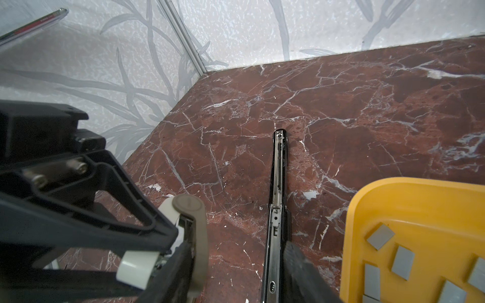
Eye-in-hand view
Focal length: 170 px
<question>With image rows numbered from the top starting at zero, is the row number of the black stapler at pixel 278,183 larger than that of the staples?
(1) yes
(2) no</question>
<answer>2</answer>
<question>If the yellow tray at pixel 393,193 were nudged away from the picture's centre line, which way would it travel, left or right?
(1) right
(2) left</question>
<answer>1</answer>
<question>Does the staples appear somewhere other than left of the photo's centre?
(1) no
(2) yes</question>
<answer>2</answer>
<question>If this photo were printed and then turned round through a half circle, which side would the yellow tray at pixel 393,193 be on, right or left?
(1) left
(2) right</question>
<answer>1</answer>
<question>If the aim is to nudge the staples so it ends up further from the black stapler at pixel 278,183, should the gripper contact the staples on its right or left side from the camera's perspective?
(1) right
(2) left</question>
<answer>2</answer>
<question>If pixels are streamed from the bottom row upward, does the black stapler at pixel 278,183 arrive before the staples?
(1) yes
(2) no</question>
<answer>2</answer>
